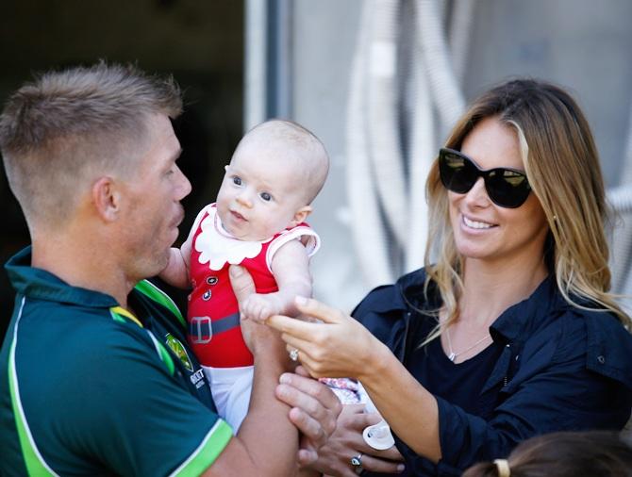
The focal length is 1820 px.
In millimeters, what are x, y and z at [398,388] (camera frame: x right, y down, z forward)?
(187, 342, 4137)

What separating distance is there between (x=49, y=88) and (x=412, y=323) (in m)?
2.01

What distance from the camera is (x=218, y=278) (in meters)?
4.46

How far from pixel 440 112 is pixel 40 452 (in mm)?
6226

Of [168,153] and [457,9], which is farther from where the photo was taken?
[457,9]

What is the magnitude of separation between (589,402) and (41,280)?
1.59 meters

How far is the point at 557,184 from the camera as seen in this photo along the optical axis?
500cm

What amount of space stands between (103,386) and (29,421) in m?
0.17

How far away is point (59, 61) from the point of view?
1808 cm

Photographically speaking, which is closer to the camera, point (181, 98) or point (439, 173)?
point (181, 98)

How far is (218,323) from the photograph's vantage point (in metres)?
4.41

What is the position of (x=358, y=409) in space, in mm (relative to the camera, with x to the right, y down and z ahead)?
(116, 464, 4941)

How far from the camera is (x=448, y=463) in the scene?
431 centimetres

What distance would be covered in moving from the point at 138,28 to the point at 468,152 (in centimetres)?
1334

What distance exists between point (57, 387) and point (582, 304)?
1955 mm

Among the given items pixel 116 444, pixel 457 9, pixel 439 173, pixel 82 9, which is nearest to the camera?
pixel 116 444

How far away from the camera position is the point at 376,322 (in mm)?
5480

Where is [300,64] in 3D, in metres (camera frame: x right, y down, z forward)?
(-0.09, -0.99, 10.35)

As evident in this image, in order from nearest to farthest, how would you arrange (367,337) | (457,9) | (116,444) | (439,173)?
(116,444) → (367,337) → (439,173) → (457,9)

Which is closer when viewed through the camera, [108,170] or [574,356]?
[108,170]

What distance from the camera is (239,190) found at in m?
4.40

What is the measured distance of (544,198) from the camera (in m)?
4.98

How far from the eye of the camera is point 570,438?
3.31 meters
